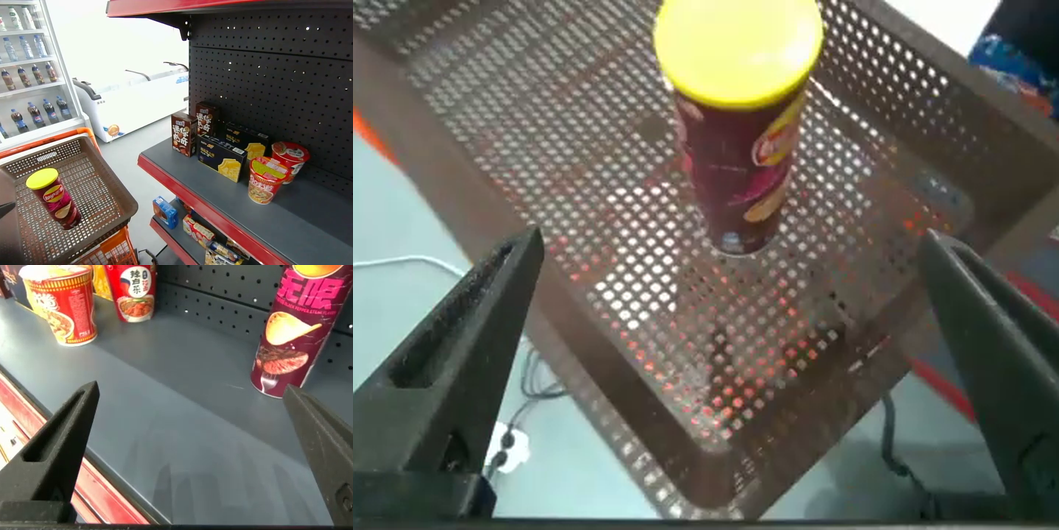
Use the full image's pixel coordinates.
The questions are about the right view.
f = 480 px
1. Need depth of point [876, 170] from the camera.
about 38.7 cm
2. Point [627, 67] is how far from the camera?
about 43.5 cm
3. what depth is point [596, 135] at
about 42.0 cm
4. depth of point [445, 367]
about 7.9 cm
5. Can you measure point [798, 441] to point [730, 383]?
about 10.1 cm
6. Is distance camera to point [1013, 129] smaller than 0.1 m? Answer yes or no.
no
